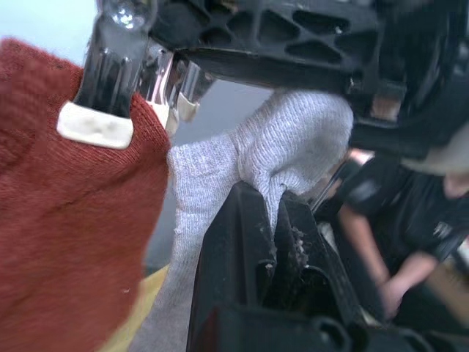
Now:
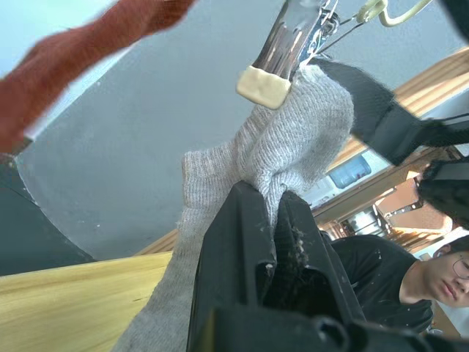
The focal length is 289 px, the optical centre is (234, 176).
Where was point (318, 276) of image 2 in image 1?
on the gripper
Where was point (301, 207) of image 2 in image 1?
on the gripper
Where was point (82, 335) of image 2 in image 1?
out of view
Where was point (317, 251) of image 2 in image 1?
on the gripper
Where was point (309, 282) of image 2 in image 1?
on the gripper
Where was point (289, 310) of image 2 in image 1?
on the gripper
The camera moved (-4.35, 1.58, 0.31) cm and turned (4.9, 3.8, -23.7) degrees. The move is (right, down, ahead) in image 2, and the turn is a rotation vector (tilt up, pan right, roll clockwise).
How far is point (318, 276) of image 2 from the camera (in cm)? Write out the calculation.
Same point in image 1: it moves with the camera, so can't triangulate
Depth by eye ≈ 6.2 cm
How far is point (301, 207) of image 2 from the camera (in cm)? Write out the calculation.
Same point in image 1: it moves with the camera, so can't triangulate
Depth by eye ≈ 8.0 cm
